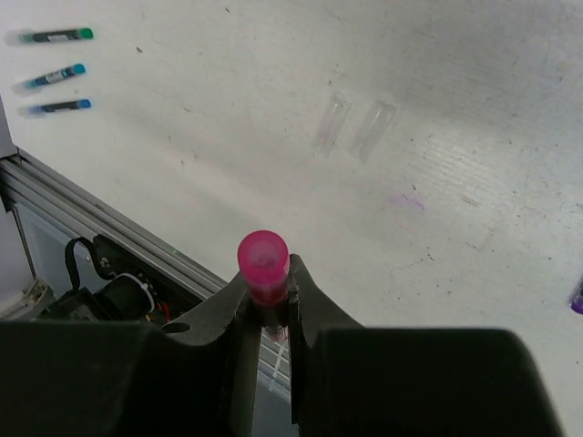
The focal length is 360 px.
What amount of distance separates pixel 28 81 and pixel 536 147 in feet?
1.706

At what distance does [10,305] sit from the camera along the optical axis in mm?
675

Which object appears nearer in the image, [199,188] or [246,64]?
[246,64]

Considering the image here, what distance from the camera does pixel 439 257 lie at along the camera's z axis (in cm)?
26.7

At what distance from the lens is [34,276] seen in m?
0.702

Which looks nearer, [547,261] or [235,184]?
[547,261]

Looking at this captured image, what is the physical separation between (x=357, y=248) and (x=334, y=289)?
0.054 m

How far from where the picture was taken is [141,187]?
0.405 meters

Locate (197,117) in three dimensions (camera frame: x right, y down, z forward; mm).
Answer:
(-85, -95, 320)

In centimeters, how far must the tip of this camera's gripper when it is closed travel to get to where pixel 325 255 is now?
17.4

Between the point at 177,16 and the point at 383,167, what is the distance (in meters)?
0.204

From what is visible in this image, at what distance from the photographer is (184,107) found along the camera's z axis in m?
0.323

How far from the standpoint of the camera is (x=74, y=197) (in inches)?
20.36

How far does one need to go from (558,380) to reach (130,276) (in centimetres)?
46.0

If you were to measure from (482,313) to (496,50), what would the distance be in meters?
0.184

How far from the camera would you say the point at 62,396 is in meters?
0.031

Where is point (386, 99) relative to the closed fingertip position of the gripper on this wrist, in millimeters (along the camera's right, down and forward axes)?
(69, -99, 86)

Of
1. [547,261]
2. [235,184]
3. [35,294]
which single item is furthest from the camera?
[35,294]

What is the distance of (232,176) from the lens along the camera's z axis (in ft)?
1.084

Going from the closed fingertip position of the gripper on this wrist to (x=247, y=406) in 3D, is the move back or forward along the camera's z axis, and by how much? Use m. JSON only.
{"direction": "back", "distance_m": 0.056}

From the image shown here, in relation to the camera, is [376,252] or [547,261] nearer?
[547,261]

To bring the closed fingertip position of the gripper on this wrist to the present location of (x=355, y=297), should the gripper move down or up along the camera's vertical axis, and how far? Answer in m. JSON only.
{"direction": "down", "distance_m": 0.050}

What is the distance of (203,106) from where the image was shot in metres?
0.311

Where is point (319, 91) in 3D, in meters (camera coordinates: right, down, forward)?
(0.020, -0.095, 0.254)

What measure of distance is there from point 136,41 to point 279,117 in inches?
6.12

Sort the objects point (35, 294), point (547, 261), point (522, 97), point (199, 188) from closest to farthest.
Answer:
point (522, 97) < point (547, 261) < point (199, 188) < point (35, 294)

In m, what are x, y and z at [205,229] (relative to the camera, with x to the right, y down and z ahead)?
(-0.093, 0.006, 0.384)
